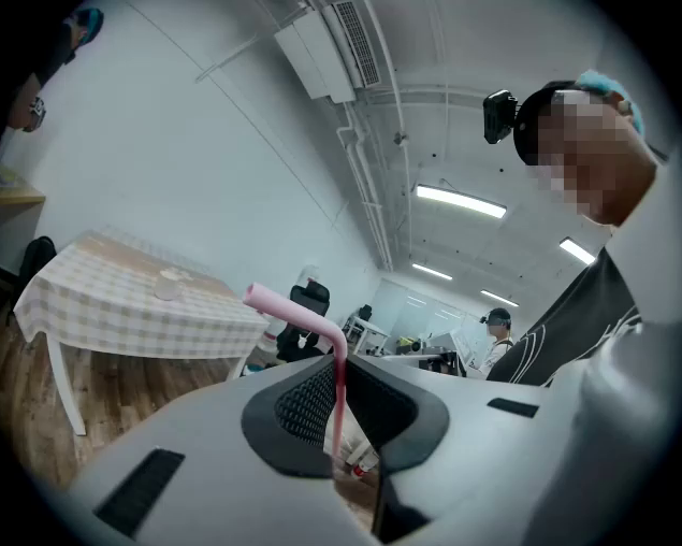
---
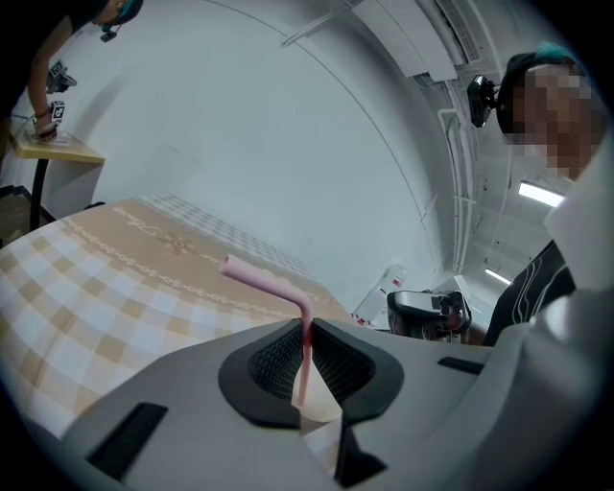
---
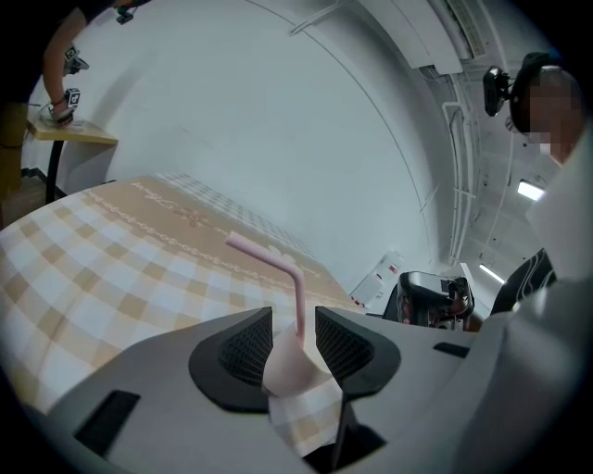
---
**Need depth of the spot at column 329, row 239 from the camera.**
Around 116 centimetres.

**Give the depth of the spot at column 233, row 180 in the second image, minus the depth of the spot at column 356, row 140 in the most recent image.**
-17 centimetres.

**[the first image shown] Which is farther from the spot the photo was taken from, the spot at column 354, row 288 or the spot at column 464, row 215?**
The spot at column 354, row 288.

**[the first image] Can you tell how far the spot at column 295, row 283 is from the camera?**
Around 233 centimetres.

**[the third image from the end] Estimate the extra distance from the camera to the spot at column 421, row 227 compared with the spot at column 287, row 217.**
Around 182 centimetres.

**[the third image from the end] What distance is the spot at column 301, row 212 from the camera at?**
Around 186 centimetres.

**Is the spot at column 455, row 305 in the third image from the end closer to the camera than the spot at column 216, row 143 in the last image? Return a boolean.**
False

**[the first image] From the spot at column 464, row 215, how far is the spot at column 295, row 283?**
Around 316 centimetres.

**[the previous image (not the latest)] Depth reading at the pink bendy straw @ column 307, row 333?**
Around 10 centimetres.

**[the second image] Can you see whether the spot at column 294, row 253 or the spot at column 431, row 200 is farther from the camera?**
The spot at column 431, row 200.

